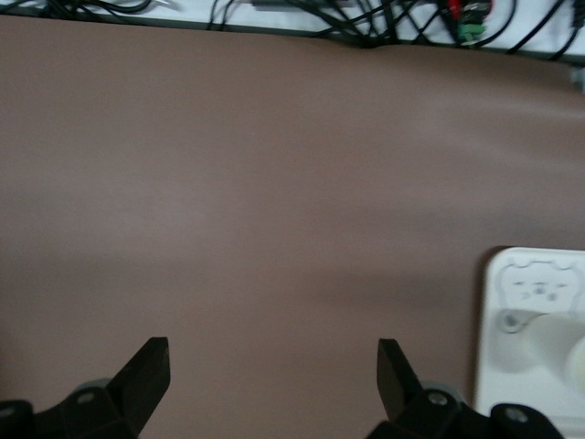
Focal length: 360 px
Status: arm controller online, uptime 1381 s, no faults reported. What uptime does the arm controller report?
The arm controller reports an uptime of 1381 s.
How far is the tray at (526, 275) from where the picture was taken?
16.2 in
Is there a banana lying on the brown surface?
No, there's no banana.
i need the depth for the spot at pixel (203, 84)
15.9 in
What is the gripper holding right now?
The gripper isn't holding anything; its jaws are open and empty.
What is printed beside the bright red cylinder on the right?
The cylinder is white, not red; a cartoon animal face is beside it.
